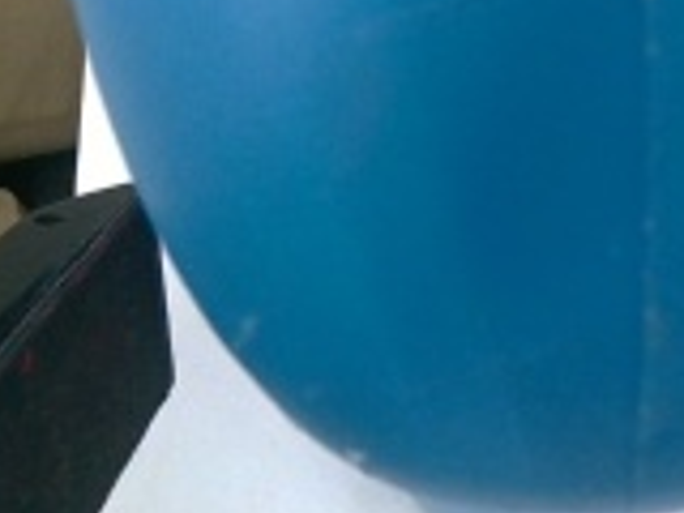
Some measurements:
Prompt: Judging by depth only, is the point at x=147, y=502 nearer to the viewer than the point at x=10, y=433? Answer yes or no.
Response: no

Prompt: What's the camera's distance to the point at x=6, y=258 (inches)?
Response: 3.3 in

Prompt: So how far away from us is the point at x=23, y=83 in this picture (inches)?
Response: 16.3 in

